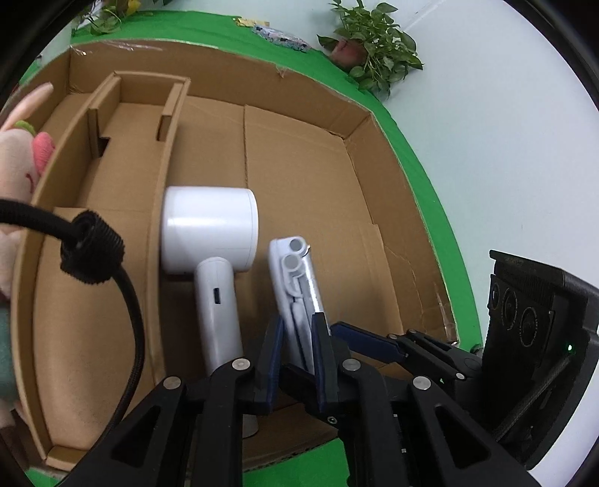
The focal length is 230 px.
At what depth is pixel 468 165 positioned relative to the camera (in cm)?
48.2

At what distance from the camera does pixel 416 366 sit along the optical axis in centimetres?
13.6

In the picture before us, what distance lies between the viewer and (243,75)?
206 millimetres

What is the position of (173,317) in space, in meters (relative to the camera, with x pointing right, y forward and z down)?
(-0.084, 0.135, 0.039)

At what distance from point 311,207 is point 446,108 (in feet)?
2.215

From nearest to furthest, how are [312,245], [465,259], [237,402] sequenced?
[237,402], [312,245], [465,259]

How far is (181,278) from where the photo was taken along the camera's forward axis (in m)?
0.147

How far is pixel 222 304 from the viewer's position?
120 millimetres

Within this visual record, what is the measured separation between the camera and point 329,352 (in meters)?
0.088

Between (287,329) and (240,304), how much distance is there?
0.180 ft

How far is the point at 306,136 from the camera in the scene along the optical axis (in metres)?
0.285

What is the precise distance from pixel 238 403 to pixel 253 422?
5.8cm

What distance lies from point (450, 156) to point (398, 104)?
305 mm

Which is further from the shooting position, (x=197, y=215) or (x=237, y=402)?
(x=197, y=215)

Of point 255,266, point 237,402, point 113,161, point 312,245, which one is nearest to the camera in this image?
point 237,402

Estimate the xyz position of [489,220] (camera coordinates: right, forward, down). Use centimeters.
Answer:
(50.5, 45.0, -10.4)

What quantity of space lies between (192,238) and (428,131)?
0.773 meters

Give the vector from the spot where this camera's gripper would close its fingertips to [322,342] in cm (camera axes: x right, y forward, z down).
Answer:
(1.0, -3.6, 0.1)

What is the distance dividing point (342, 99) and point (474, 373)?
34.6 centimetres

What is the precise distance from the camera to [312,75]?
458mm

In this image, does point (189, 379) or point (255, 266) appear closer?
point (189, 379)

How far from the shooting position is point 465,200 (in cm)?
50.8

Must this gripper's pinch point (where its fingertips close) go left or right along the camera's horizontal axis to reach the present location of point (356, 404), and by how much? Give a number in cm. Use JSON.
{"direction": "right", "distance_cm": 2.0}

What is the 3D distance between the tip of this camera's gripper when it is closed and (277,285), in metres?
0.023

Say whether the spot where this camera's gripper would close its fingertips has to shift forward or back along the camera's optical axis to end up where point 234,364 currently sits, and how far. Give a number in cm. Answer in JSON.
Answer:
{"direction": "back", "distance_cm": 5.0}

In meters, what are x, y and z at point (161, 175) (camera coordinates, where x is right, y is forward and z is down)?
(-0.074, 0.101, -0.045)
